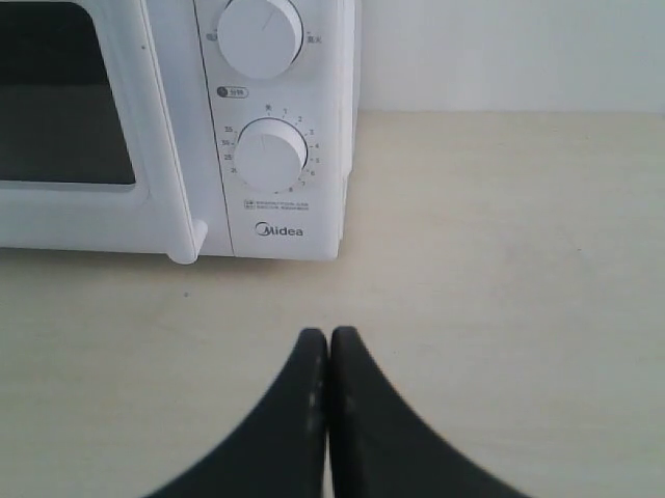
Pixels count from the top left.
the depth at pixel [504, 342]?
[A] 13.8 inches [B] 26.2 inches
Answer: [A] 13.8 inches
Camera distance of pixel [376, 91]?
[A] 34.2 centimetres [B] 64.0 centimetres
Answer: [B] 64.0 centimetres
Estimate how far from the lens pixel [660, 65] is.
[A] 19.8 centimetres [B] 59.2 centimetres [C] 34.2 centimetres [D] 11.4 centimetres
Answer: [B] 59.2 centimetres
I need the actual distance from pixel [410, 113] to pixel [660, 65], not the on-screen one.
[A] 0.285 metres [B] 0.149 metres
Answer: [A] 0.285 metres
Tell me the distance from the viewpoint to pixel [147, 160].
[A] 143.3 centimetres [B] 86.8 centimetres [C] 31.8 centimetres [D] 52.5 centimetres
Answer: [C] 31.8 centimetres
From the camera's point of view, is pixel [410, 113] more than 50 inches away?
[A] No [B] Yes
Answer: [A] No
